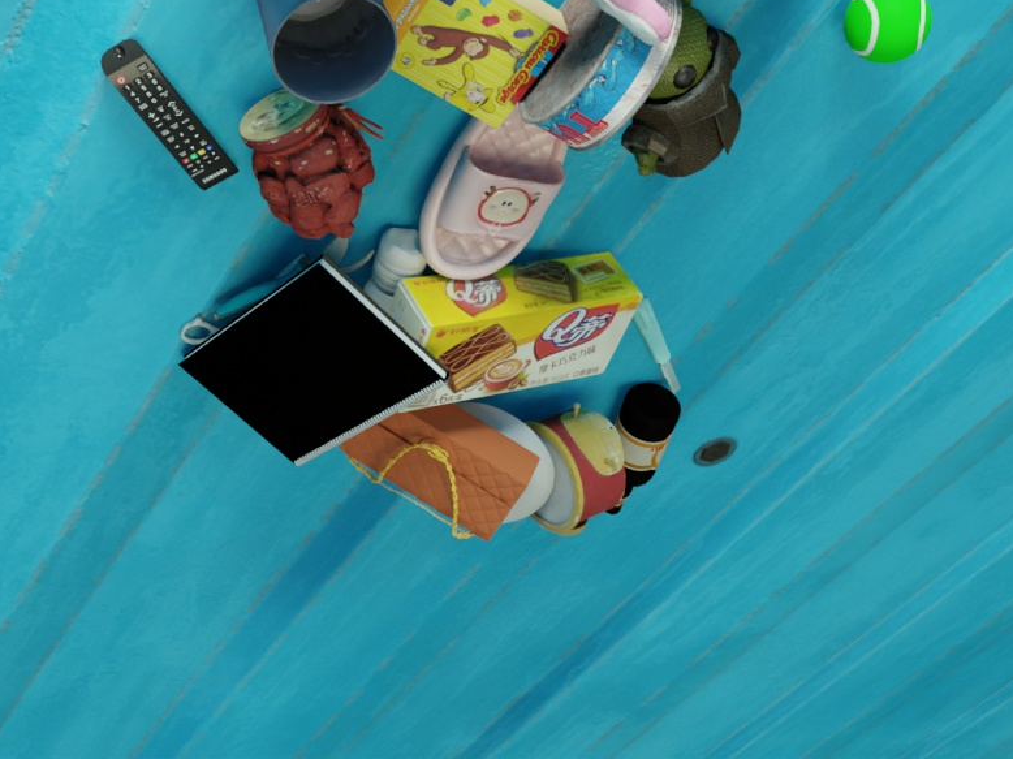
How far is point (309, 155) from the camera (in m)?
0.862
